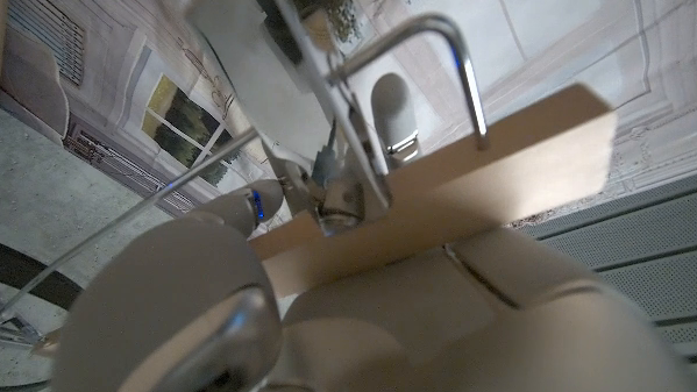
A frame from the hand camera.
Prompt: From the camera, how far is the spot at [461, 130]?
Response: About 40.2 cm.

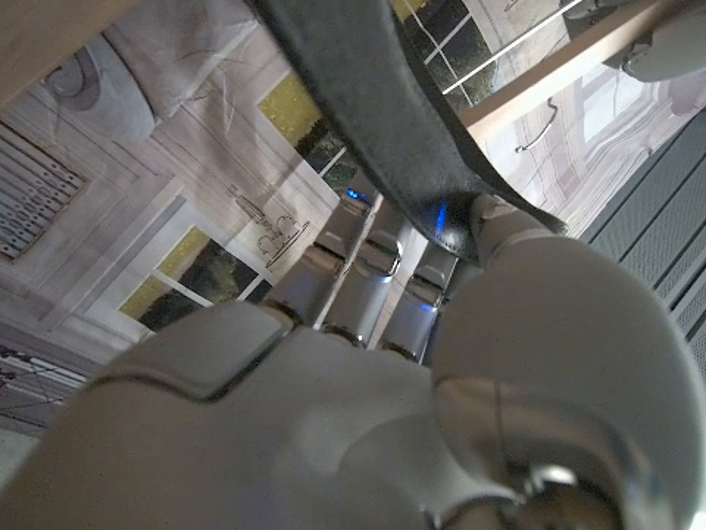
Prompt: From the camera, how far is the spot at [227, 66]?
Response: About 50.1 cm.

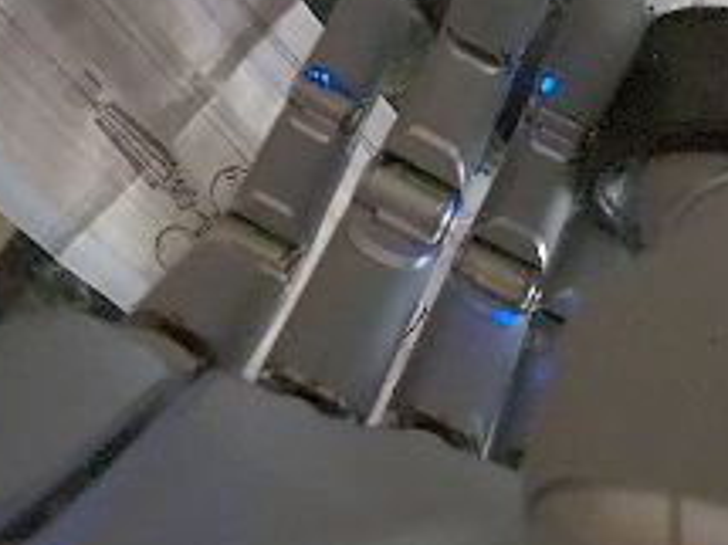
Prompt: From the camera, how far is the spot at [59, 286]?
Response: About 44.3 cm.

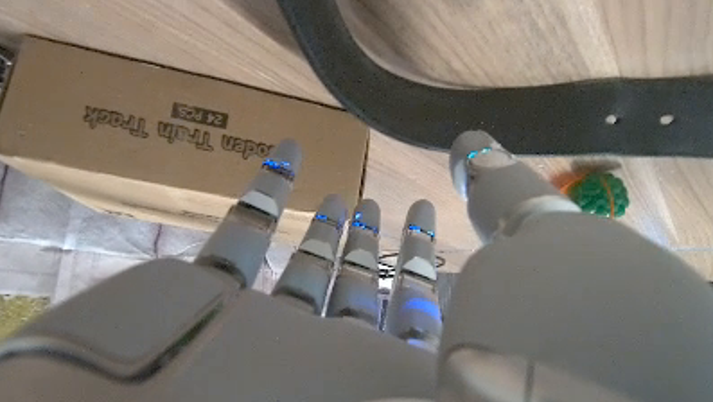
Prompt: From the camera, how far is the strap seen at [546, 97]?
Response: About 20.5 cm.

